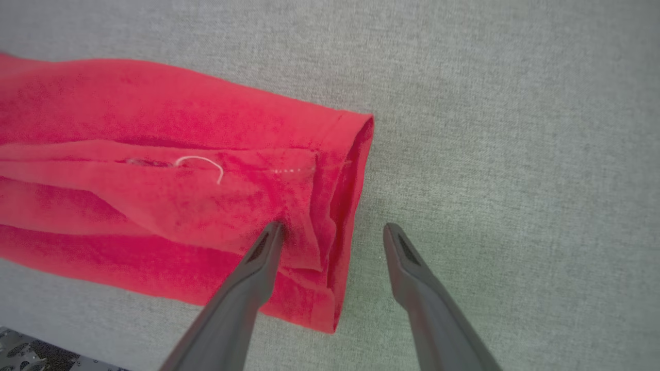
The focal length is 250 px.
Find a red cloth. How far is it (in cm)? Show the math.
Pixel: (104, 106)
Opposite edges: (147, 293), (194, 72)
Size in pixels = sqrt((194 - 147)^2 + (293 - 72)^2) = 226 px
Physical size: about 11.7 cm
Depth = focal length * physical size / size in pixels = 250 * 11.7 / 226 = 12.9 cm
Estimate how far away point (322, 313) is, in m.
0.120
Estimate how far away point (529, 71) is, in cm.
12.8
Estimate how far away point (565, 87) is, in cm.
12.6
